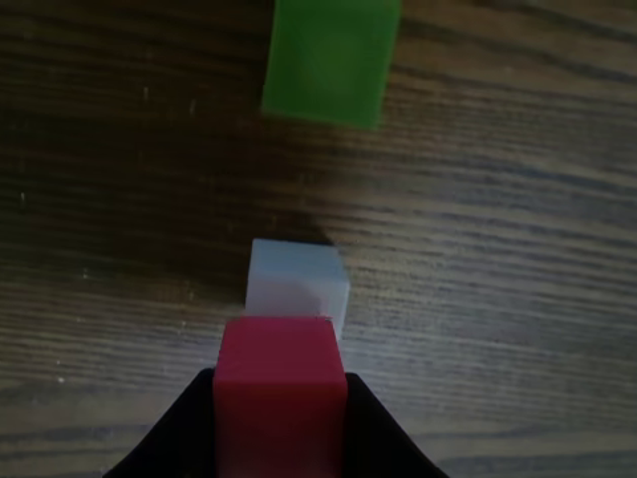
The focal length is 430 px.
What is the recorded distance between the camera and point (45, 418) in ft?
0.46

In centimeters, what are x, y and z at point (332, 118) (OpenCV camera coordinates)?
(0.3, -2.6, 9.6)

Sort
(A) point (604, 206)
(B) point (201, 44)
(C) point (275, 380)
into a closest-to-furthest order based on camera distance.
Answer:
(C) point (275, 380)
(B) point (201, 44)
(A) point (604, 206)

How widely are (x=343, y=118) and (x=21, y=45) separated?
87mm

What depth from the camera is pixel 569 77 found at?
0.12m

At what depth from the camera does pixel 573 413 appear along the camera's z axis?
0.16 m

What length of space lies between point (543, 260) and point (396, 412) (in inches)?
2.78

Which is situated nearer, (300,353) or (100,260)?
(300,353)

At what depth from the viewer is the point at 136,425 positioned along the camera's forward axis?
0.15 metres

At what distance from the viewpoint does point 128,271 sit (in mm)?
128

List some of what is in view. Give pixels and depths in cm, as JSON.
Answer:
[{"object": "red cube", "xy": [282, 383], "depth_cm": 7.9}, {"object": "green cube", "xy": [332, 60], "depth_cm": 9.2}, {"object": "white cube", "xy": [299, 282], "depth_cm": 11.2}]

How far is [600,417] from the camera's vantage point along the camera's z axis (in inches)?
6.50

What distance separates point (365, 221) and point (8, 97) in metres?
0.11

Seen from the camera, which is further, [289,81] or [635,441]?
[635,441]

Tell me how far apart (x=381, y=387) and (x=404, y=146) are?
0.268ft

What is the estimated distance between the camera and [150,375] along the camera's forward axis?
140 mm

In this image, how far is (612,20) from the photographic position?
0.397ft

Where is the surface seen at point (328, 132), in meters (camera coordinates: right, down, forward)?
(0.003, -0.030, 0.122)
